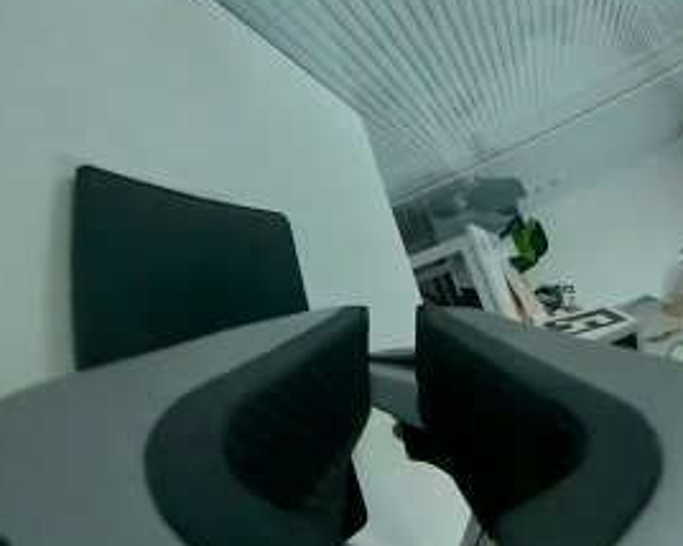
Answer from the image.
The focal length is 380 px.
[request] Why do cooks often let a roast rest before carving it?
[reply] Resting helps the meat keep more of its juices when it is cut.
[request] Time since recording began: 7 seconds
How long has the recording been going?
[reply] The recording has been going for 7 seconds.
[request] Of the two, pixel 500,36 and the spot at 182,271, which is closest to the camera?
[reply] The spot at 182,271, it seems.
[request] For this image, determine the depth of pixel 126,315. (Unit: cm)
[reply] Approximately 19.9 cm.
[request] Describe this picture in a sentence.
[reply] A tilted view past two dark gripper fingers shows a pale surface with a dark, flat-looking object on it, and a cluttered area with some greenery beneath a ribbed surface in the background.
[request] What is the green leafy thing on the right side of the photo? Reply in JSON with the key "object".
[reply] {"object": "plant"}
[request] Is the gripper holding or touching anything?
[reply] It doesn't appear to be gripping anything, as there is a gap between its fingertips.
